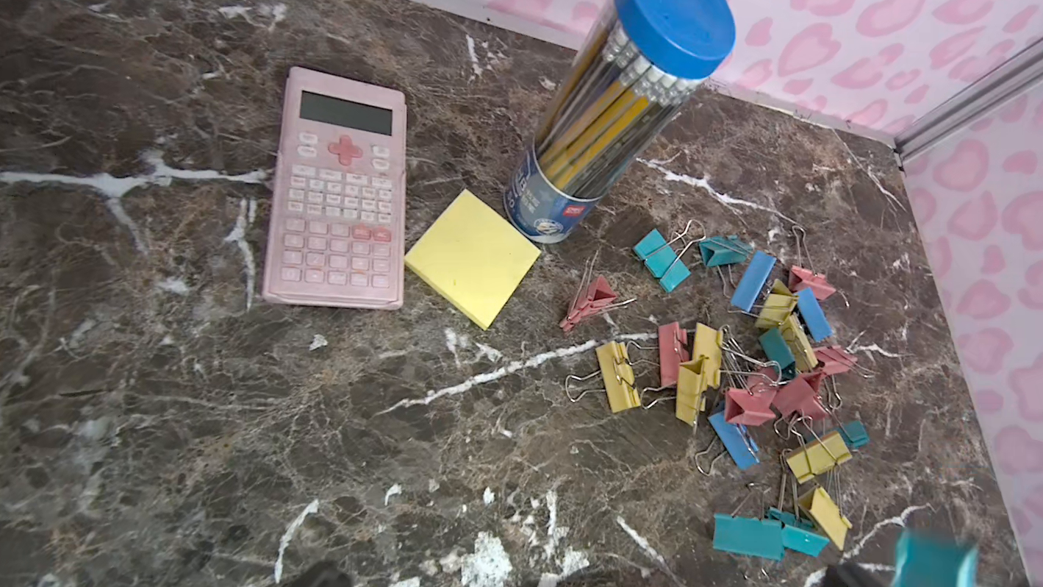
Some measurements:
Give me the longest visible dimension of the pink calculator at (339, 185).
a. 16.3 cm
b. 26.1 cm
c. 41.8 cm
a
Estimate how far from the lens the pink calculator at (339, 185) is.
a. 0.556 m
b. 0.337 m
b
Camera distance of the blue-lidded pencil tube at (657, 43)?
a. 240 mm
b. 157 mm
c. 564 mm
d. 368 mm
a
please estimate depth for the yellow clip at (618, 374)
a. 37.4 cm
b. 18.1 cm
a
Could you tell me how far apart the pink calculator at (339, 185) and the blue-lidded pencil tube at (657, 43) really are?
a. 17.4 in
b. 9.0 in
b
